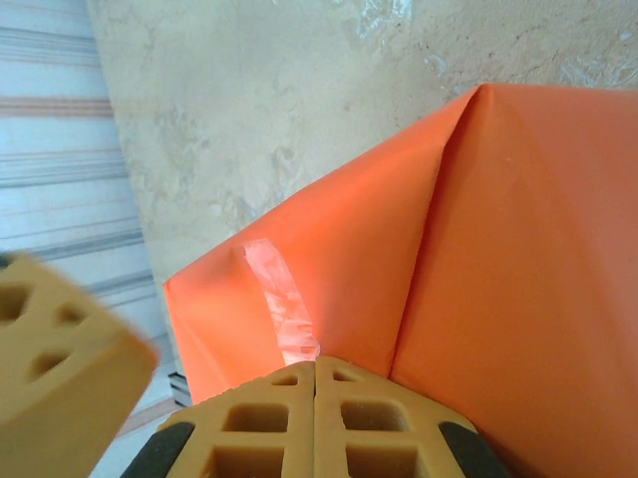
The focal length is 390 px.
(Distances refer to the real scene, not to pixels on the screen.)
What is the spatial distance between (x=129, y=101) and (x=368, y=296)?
59.8 centimetres

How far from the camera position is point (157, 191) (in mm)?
549

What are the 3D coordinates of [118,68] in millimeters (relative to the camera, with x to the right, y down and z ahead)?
(-291, -247, 571)

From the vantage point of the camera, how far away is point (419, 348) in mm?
71

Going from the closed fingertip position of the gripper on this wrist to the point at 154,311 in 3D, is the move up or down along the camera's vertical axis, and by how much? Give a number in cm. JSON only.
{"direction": "down", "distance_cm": 9.5}

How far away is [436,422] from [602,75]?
0.560 feet

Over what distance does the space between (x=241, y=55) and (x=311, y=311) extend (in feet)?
1.038

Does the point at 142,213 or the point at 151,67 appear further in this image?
the point at 142,213

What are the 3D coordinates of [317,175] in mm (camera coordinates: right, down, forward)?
(1, -47, 302)

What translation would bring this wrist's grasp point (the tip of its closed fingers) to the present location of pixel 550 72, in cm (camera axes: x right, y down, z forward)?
(10.5, -10.8, 8.2)

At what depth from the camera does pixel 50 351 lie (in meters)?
0.075

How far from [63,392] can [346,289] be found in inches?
2.20

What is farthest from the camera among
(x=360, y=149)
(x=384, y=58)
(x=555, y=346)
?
(x=360, y=149)

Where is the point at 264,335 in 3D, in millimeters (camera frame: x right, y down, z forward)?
(-14, 26, 102)

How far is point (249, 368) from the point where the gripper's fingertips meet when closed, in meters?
0.025

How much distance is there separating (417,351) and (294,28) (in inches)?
11.08

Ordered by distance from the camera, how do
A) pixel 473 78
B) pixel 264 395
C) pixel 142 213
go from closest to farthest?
pixel 264 395 → pixel 473 78 → pixel 142 213

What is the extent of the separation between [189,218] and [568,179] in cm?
47.3

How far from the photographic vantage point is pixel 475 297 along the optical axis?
0.199ft

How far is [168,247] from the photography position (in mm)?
556

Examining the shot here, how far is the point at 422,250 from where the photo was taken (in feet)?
0.220

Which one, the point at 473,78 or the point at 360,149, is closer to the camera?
the point at 473,78

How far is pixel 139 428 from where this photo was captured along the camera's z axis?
0.647 meters

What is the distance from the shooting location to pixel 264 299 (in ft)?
0.331

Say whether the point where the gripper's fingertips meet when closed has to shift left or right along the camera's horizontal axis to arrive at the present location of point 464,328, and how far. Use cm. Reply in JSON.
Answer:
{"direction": "right", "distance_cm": 2.3}

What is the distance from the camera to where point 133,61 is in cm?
52.5

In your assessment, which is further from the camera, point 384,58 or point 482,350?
point 384,58
